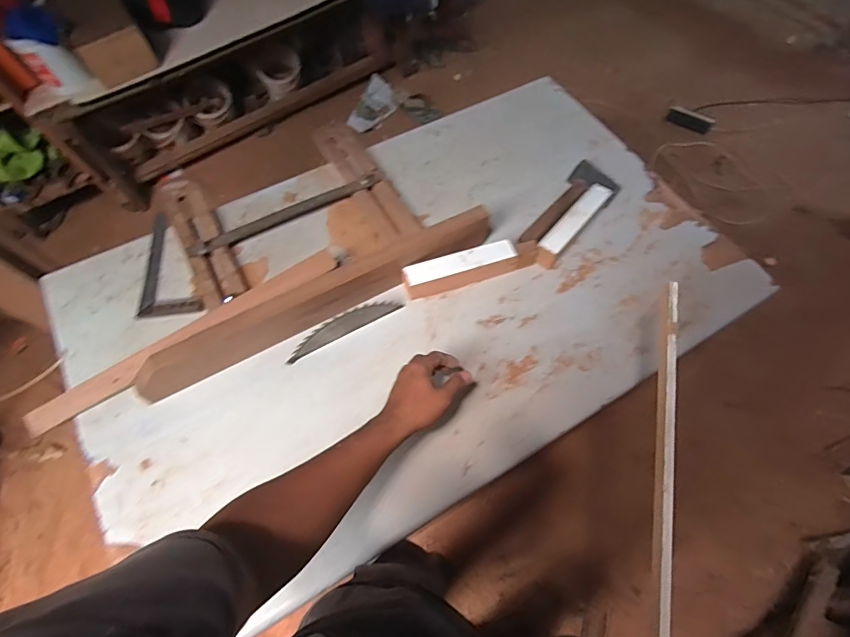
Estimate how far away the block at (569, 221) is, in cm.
90.3
